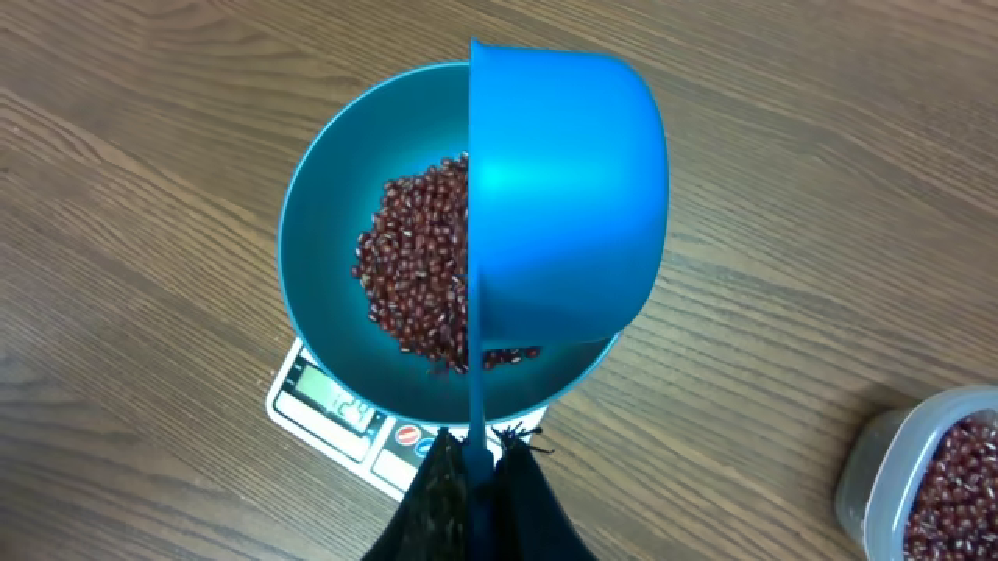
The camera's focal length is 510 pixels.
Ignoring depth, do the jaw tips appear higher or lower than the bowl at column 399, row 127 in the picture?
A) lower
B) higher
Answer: A) lower
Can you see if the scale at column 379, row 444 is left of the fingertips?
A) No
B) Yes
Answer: B) Yes
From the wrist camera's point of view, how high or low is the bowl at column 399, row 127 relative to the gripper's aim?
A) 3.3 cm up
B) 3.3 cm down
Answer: A) 3.3 cm up
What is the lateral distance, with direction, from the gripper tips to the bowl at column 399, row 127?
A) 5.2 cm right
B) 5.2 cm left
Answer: B) 5.2 cm left
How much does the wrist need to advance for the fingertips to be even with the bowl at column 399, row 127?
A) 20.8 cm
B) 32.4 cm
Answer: A) 20.8 cm
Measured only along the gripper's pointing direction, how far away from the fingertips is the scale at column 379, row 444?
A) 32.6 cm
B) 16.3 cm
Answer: B) 16.3 cm
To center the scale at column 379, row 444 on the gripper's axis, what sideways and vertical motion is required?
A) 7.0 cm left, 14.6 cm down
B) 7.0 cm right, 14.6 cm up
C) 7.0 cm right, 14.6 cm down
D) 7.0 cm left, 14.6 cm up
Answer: A) 7.0 cm left, 14.6 cm down
